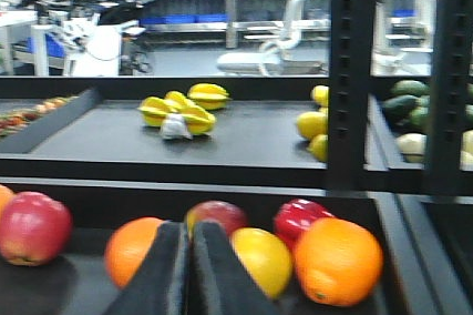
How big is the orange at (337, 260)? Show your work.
Physical span ≈ 9.3 cm
Edge pixels: (323, 303), (350, 222)
Span in the image = √((350 - 323)² + (303 - 222)²) = 85 px
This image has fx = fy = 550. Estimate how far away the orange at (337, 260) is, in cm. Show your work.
Distance from the camera = focal length · physical span / span in the image = 550 · 9.3 / 85 = 60.2 cm
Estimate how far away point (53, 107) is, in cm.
148.1
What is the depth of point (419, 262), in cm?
58.3
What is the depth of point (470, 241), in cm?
70.5
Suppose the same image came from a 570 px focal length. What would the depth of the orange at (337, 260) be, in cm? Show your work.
Distance from the camera = focal length · physical span / span in the image = 570 · 9.3 / 85 = 62.4 cm
